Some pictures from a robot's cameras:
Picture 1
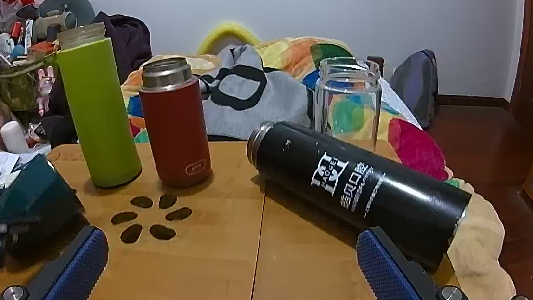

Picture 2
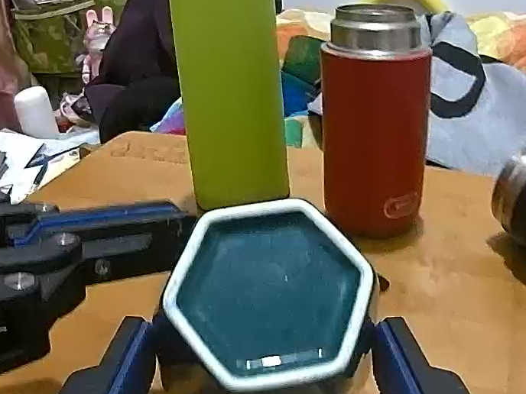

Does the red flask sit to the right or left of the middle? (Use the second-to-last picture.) left
